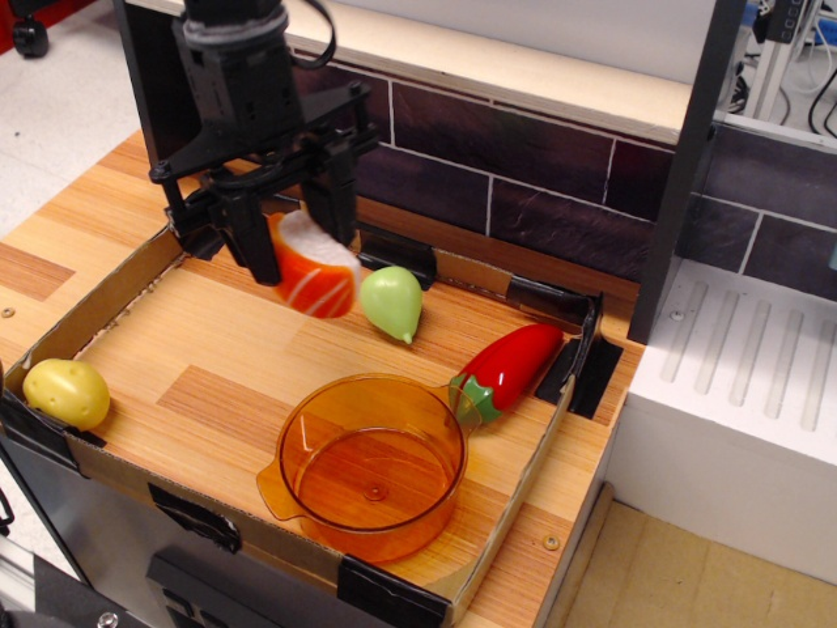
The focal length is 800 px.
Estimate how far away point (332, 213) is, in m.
0.358
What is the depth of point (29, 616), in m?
0.256
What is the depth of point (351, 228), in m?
0.365
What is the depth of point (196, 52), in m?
0.312
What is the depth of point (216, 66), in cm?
30.1
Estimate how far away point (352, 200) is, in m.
0.357
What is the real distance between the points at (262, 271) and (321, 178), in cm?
4.8
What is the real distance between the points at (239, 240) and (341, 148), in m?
0.059
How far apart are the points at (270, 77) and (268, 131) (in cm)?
2.1
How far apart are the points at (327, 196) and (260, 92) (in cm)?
6.0
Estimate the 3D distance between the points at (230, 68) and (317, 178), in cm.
6.9
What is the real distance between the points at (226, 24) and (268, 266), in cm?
10.1
